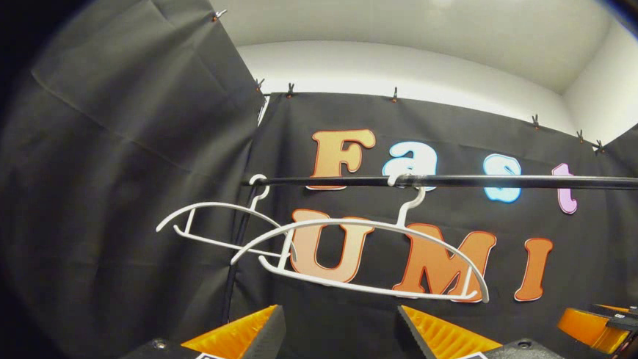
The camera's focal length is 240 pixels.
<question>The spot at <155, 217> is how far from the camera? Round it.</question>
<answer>About 0.59 m</answer>
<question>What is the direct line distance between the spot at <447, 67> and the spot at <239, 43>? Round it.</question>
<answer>About 2.18 m</answer>
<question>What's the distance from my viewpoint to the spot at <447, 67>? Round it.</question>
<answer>About 1.55 m</answer>
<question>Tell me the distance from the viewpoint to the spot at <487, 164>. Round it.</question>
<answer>About 0.70 m</answer>
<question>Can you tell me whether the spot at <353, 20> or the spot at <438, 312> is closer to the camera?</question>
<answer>The spot at <438, 312></answer>
